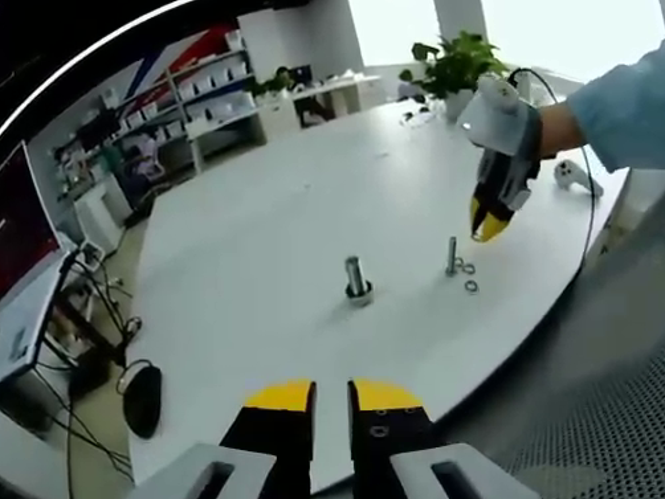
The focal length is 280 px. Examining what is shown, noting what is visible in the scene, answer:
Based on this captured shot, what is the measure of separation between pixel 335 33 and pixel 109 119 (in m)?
3.863

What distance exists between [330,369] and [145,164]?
4702 mm

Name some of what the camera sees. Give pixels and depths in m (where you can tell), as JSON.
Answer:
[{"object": "monitor", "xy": [11, 219]}, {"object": "potted plant", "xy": [453, 64], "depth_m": 0.790}, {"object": "white controller", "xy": [570, 174]}]

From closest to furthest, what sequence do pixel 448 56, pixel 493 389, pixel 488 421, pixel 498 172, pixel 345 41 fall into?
pixel 488 421, pixel 493 389, pixel 498 172, pixel 448 56, pixel 345 41

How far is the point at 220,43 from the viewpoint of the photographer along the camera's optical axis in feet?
13.069

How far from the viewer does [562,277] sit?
0.308m

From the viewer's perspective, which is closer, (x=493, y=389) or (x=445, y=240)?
(x=493, y=389)

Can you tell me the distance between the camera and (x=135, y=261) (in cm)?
239.9

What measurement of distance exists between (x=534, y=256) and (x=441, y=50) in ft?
2.950

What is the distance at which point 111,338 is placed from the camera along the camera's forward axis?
1.571m

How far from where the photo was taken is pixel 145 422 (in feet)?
0.875

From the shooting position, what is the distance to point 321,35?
412.6cm

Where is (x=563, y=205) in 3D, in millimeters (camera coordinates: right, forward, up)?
(471, 424, 93)

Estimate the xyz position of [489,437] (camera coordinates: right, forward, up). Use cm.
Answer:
(16.0, 20.3, -18.7)

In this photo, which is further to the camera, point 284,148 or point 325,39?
point 325,39

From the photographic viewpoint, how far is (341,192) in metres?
0.637

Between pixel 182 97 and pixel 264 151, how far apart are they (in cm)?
473.0

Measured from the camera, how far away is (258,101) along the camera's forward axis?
3.141 m
